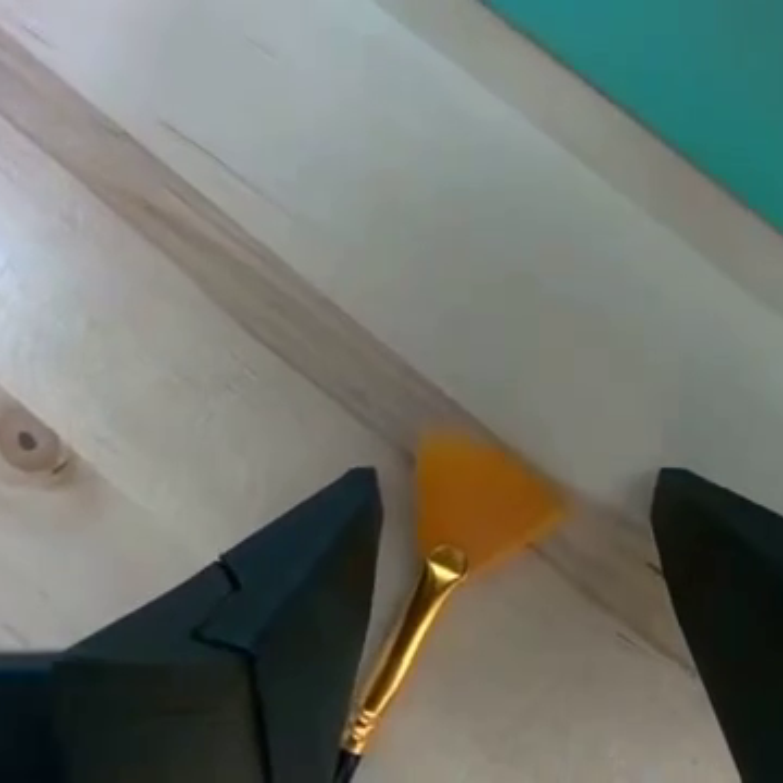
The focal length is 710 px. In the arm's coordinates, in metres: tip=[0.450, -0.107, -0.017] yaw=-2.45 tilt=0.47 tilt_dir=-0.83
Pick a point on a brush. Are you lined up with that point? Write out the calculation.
Brush: pixel (492, 507)
Spot straight below the gripper: (533, 504)
Error right in the image ≈ -0.006 m
Error up in the image ≈ 0.000 m
Image right, in the arm's axes = (cos(yaw), sin(yaw)) = (cos(-2.45), sin(-2.45)) = (-0.770, -0.638)
Image up, in the arm's axes = (-sin(yaw), cos(yaw)) = (0.638, -0.770)
Move = error right × image right + error up × image up = -0.006 × (-0.770, -0.638) + 0.000 × (0.638, -0.770) = (0.005, 0.004) m
Goal = tip + move = (0.450, -0.107) + (0.005, 0.004) = (0.455, -0.103) m
Length of the move = √(0.005² + 0.004²) = 0.006 m
Lined up (within 0.02 m)? 0.006 < 0.02, so yes
